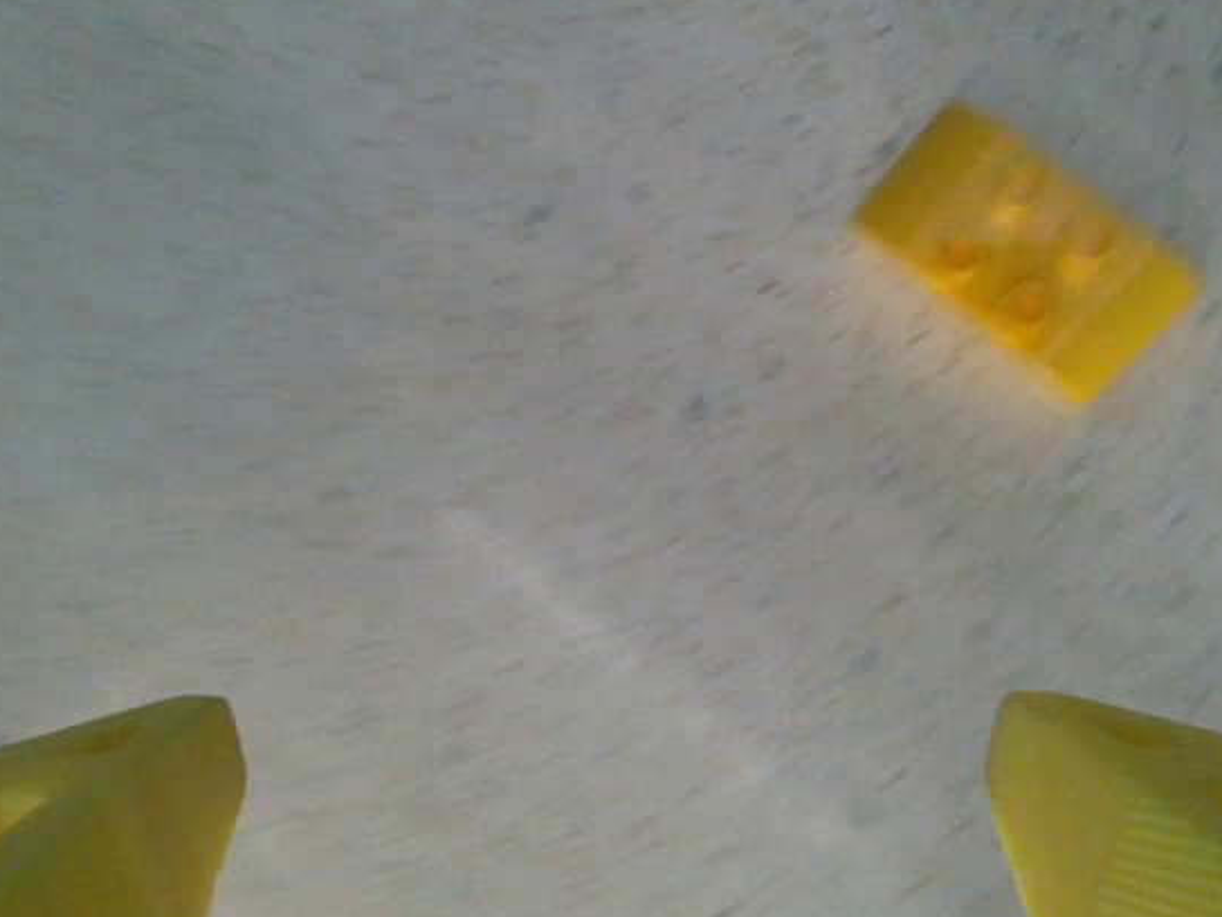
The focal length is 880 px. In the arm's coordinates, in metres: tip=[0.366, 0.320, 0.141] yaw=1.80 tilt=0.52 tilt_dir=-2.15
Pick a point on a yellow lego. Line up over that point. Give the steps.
Yellow lego: pixel (1027, 250)
Where the gripper would land: (803, 510)
Offset right in the picture ≈ 0.045 m
Offset up in the picture ≈ 0.058 m
Picture right, in the arm's axes = (cos(yaw), sin(yaw)) = (cos(1.80), sin(1.80)) = (-0.227, 0.974)
Picture up, in the arm's axes = (-sin(yaw), cos(yaw)) = (-0.974, -0.227)
Move = offset right × picture right + offset up × picture up = 0.045 × (-0.227, 0.974) + 0.058 × (-0.974, -0.227) = (-0.067, 0.031) m
Target = tip + move = (0.366, 0.320) + (-0.067, 0.031) = (0.299, 0.351) m
Distance to move = √((-0.067)² + 0.031²) = 0.074 m
Lined up before moving (within 0.02 m)? 0.074 ≥ 0.02, so no
